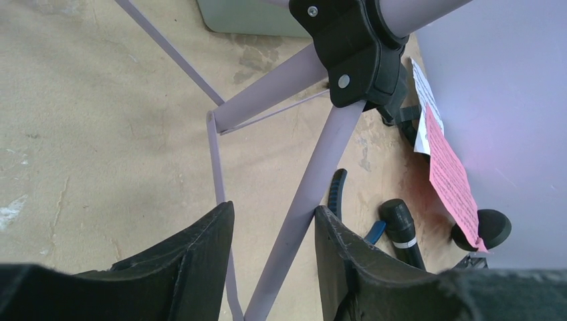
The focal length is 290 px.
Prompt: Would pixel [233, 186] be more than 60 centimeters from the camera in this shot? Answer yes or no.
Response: No.

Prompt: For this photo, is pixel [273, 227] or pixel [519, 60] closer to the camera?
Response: pixel [273, 227]

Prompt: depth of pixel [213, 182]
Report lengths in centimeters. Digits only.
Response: 29.1

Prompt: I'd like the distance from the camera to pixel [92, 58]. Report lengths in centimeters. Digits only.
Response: 24.1

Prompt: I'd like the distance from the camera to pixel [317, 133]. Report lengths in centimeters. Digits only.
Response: 41.0

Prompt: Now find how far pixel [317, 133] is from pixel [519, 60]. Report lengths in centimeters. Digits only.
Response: 54.5

